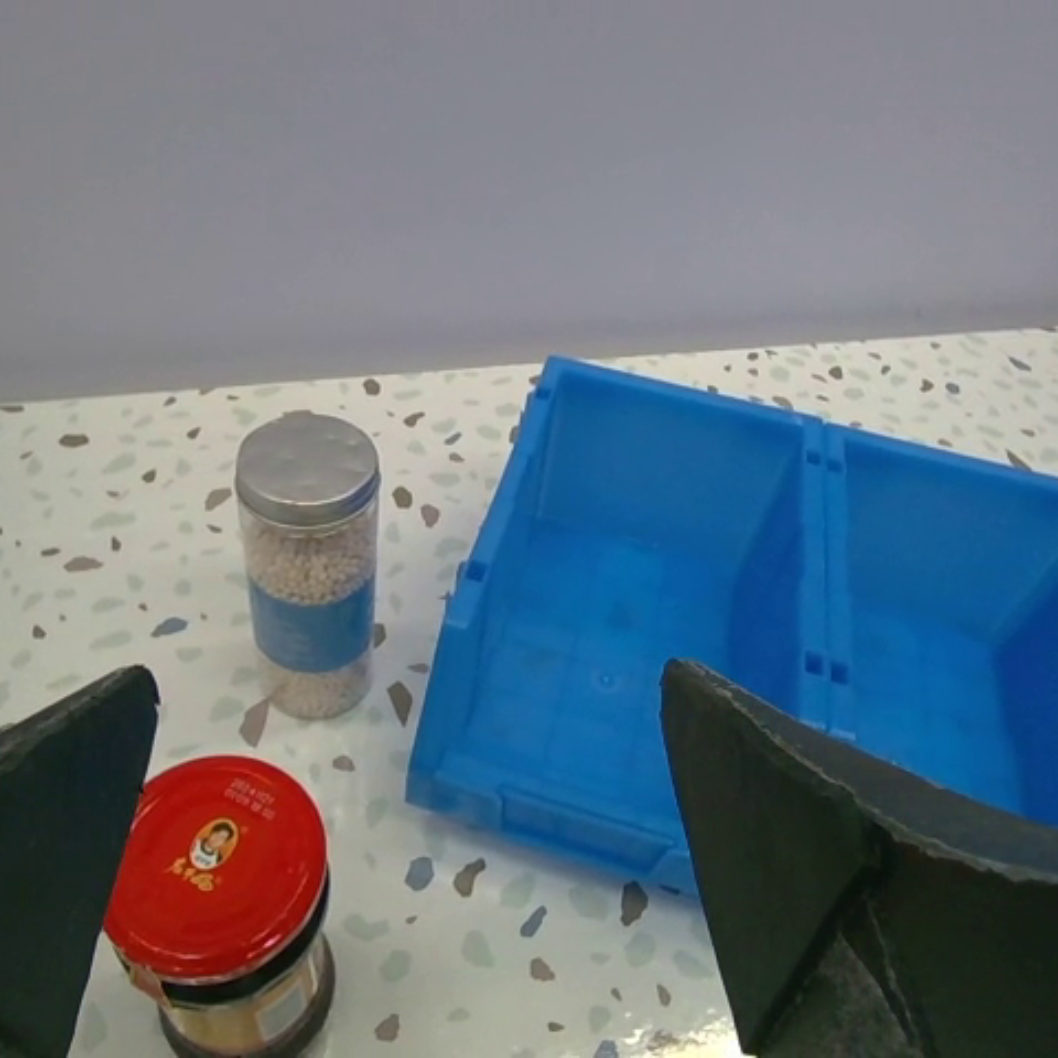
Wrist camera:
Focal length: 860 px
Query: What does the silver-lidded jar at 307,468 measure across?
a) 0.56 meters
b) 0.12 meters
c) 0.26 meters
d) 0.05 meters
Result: d
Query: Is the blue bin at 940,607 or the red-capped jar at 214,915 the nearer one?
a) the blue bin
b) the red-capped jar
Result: b
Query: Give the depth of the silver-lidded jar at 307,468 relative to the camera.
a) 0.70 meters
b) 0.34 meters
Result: b
